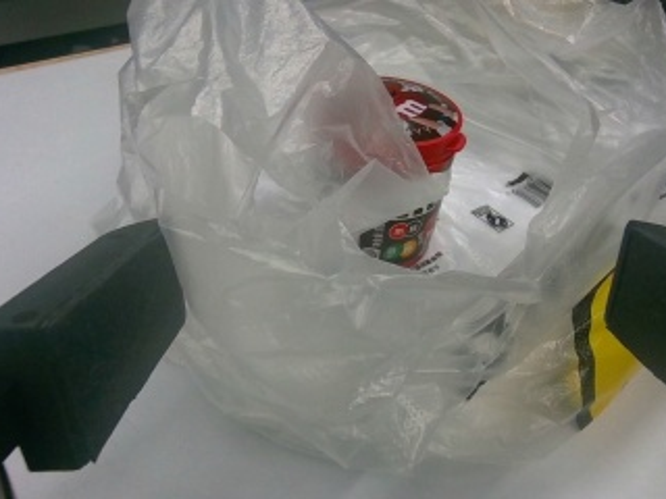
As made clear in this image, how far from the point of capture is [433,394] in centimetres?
12.0

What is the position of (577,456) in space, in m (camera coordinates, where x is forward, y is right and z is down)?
(0.161, 0.091, 0.077)

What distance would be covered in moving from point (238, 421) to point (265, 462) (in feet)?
0.058

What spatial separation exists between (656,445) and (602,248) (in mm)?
80

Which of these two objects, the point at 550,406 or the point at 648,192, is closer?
the point at 550,406

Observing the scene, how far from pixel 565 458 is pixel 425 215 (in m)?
0.112

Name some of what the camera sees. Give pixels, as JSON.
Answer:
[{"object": "bag", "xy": [267, 260]}, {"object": "cup", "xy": [413, 177]}]

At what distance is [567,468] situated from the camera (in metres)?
0.158

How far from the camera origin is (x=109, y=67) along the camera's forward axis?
0.383 meters

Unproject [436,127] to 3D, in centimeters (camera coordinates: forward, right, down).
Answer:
(18.3, 4.2, -5.0)

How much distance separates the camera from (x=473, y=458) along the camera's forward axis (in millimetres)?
142

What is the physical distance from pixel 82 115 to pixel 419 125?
25.5 cm

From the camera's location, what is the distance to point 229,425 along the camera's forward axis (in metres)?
0.166

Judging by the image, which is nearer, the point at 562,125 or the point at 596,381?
the point at 596,381

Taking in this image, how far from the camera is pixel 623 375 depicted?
14.8 cm

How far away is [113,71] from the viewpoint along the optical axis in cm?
37.6

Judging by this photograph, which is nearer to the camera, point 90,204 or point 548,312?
point 548,312

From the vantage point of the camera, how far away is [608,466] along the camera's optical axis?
0.520 feet
